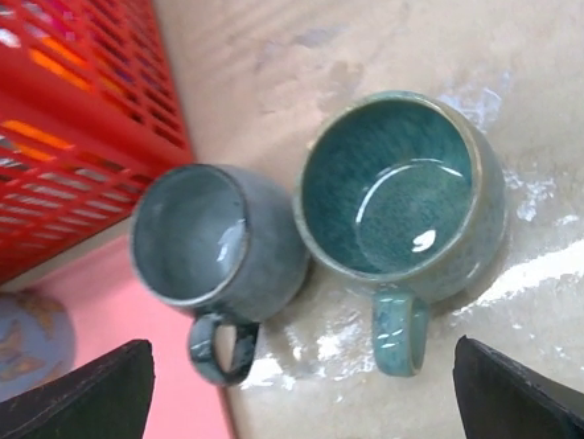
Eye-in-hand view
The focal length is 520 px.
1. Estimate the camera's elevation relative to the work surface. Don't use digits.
twelve inches
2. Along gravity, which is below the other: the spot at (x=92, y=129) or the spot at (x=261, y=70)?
the spot at (x=261, y=70)
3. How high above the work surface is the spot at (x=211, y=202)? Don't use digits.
two inches
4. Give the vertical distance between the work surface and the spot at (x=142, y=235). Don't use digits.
three inches
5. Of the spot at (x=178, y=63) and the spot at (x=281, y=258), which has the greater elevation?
the spot at (x=281, y=258)
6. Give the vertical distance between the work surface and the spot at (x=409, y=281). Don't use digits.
three inches
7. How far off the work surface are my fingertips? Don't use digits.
seven inches
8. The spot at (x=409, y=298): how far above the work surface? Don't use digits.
three inches
